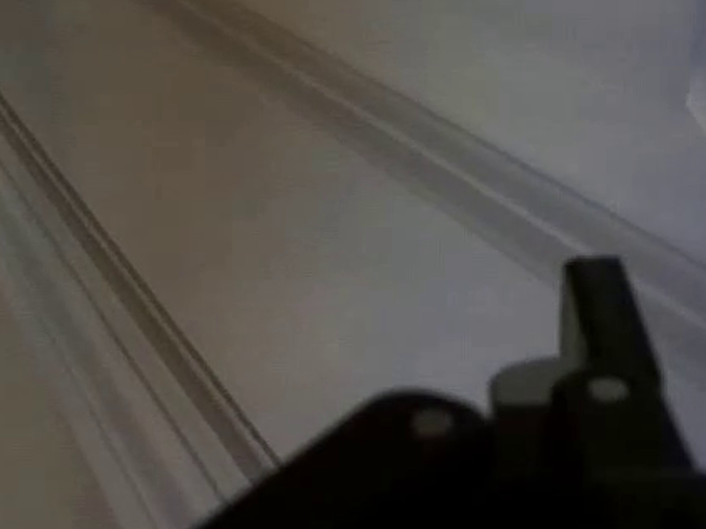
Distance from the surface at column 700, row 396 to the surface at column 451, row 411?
~121 mm
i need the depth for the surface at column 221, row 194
446 mm or so.
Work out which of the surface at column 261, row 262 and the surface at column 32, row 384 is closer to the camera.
the surface at column 261, row 262
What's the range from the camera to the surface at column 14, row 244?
Maybe 665 mm.
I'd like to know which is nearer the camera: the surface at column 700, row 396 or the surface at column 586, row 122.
The surface at column 700, row 396, by the look of it.
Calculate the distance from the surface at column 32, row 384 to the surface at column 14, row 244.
It comes to 75 mm.
